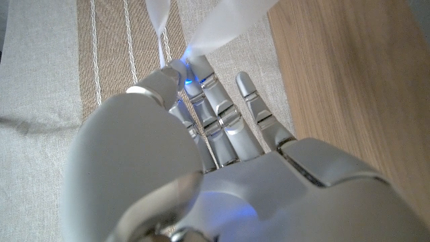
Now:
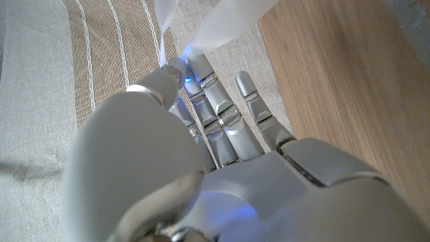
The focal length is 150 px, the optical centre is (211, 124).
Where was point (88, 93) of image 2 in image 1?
[91, 57]
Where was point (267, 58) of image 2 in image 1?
[270, 34]
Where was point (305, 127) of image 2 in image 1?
[301, 99]
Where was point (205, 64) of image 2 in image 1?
moved
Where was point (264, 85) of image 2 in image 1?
[265, 60]
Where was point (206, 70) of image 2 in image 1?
moved
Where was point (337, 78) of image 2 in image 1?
[334, 41]
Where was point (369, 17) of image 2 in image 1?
out of view
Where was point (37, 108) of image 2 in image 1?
[40, 68]
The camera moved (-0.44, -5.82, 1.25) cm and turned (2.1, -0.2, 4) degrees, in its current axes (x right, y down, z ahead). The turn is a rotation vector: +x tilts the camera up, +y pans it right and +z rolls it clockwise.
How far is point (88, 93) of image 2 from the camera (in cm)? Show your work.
Match in image 1: (91, 57)
Lens distortion: small, but non-square pixels can throw off triangulation
Depth ≈ 43.9 cm
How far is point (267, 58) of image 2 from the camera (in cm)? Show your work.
Match in image 1: (270, 34)
Lens distortion: small, but non-square pixels can throw off triangulation
Depth ≈ 42.3 cm
